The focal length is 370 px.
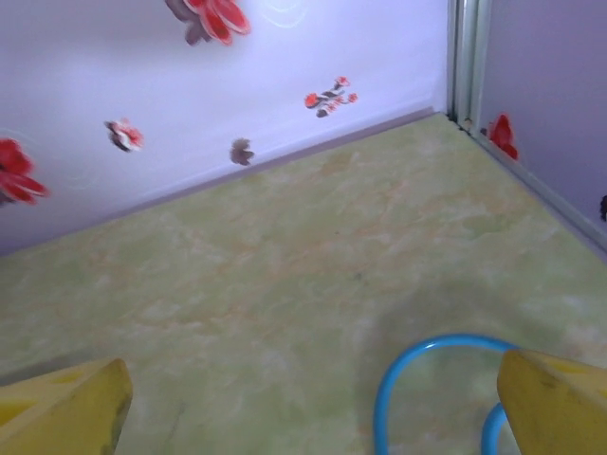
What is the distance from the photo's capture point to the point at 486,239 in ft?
1.111

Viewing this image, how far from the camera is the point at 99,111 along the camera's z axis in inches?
16.93

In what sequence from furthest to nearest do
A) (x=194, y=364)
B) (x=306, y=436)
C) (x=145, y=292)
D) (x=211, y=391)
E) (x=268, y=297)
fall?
(x=145, y=292) > (x=268, y=297) > (x=194, y=364) > (x=211, y=391) > (x=306, y=436)

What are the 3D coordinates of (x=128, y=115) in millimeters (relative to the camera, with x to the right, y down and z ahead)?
(-213, -136, 440)

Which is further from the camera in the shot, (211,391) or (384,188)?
(384,188)

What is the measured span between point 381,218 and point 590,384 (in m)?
0.321

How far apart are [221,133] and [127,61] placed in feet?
0.431

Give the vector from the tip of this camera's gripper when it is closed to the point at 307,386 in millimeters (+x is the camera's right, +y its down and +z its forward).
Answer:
(-1, 84, 188)

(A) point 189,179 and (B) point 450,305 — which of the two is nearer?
(B) point 450,305

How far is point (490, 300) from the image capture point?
0.970 feet

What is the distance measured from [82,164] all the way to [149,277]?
184 mm

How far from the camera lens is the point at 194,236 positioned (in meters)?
0.439

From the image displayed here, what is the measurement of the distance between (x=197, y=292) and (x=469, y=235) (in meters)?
0.272

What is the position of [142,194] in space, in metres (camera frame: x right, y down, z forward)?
(-0.228, -0.046, 0.513)

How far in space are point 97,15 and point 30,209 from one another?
0.900 feet

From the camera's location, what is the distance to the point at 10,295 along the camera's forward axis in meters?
0.442

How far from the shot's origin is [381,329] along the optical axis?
0.985ft

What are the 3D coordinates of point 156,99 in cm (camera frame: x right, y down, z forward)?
(-17.8, -15.4, 43.7)

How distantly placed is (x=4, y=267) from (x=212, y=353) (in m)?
0.364

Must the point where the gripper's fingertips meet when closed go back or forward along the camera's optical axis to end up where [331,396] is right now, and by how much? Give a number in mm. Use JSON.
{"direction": "forward", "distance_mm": 178}

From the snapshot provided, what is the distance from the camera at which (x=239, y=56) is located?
42.7 cm

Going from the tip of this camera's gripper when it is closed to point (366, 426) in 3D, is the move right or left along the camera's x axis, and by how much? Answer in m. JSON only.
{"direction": "right", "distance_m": 0.040}

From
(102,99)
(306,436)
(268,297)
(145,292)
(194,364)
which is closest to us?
(306,436)

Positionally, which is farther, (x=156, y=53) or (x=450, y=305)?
(x=156, y=53)

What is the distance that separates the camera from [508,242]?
33.1 cm

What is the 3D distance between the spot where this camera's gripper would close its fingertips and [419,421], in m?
0.194

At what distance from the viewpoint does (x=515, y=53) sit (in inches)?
16.16
